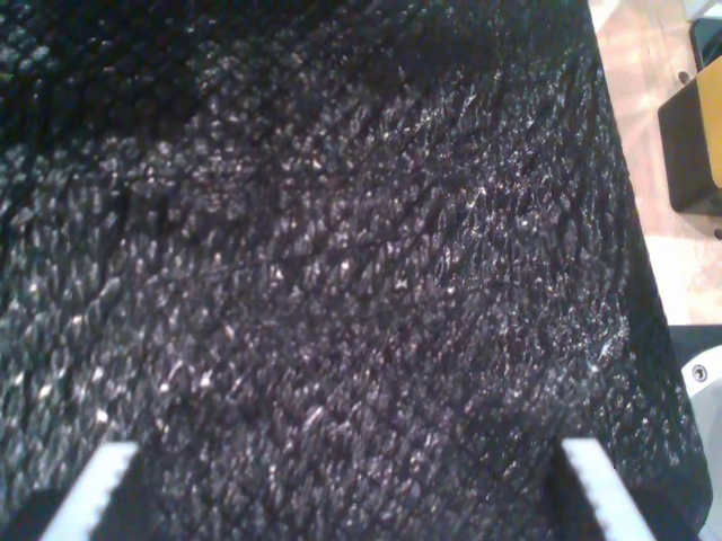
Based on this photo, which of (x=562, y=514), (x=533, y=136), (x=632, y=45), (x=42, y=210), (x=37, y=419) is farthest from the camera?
(x=632, y=45)

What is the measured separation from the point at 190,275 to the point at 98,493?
0.126 m

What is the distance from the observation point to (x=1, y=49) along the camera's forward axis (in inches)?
9.71

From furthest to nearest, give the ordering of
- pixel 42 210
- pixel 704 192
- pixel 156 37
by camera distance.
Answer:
1. pixel 704 192
2. pixel 156 37
3. pixel 42 210

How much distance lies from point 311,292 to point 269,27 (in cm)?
11.3

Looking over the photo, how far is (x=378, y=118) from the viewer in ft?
0.889

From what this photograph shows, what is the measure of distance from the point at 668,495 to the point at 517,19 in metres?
0.205

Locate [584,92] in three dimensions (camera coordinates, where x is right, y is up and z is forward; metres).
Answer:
(0.097, 0.080, 0.304)

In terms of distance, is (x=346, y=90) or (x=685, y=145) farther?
(x=685, y=145)

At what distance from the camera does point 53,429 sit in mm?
206

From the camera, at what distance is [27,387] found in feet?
0.684

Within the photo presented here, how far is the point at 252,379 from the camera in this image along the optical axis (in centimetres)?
22.2

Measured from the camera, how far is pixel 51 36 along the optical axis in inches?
9.96

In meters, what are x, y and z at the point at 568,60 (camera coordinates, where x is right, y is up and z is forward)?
(0.091, 0.096, 0.308)

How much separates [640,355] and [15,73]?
248mm

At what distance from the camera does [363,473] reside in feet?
0.727

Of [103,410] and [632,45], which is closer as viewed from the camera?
[103,410]

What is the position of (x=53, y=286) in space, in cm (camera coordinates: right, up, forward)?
(-9.8, -0.4, 22.0)

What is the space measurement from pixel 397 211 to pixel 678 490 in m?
0.141

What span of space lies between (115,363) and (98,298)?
22 millimetres

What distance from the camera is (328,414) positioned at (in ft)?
0.735

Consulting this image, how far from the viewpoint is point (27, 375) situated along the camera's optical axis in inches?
8.25

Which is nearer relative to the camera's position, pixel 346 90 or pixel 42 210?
pixel 42 210
